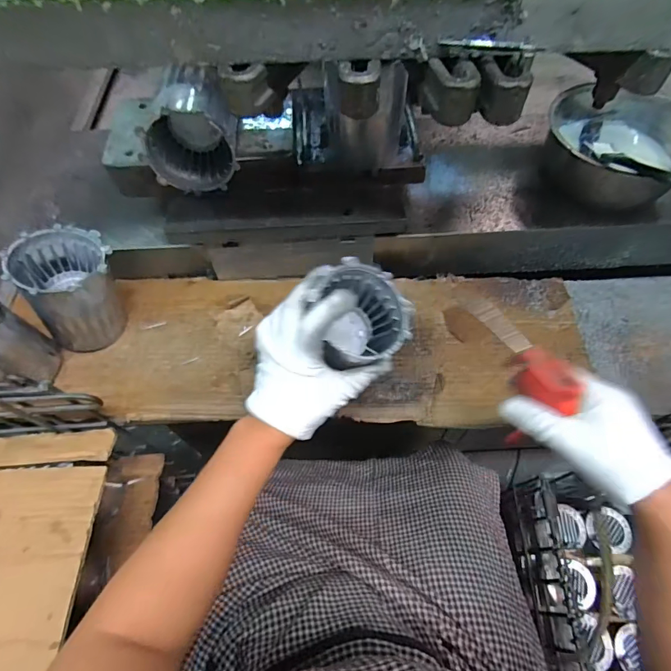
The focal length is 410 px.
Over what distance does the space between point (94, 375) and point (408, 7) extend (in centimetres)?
47.5

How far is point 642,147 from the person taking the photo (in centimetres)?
54.9

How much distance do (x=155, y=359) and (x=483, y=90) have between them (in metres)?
0.44

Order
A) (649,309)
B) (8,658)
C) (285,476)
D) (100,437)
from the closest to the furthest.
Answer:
(8,658), (100,437), (649,309), (285,476)

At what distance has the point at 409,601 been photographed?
1.395 feet

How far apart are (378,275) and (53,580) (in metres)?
0.43

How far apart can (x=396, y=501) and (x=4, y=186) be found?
0.74 m

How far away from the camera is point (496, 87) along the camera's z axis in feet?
0.96

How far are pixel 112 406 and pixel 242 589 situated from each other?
10.41 inches

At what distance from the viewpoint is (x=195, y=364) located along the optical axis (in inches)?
19.96

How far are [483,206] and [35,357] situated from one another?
58.1 centimetres

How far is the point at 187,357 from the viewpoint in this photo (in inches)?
20.29

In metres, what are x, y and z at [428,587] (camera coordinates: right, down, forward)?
(0.108, 0.295, 0.445)

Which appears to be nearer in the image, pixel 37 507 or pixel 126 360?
pixel 37 507

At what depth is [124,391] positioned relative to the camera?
1.585 feet

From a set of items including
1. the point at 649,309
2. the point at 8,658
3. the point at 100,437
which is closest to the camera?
the point at 8,658

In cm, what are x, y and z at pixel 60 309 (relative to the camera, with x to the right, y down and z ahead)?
(-29.8, -2.6, 46.0)

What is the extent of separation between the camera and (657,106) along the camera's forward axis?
21.37 inches

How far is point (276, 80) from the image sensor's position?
32.5 cm

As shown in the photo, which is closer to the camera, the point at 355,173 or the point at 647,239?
the point at 355,173

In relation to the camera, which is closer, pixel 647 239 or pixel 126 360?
pixel 126 360

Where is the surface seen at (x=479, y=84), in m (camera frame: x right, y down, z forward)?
(0.098, -0.168, 0.291)

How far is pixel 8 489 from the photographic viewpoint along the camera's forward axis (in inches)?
17.08
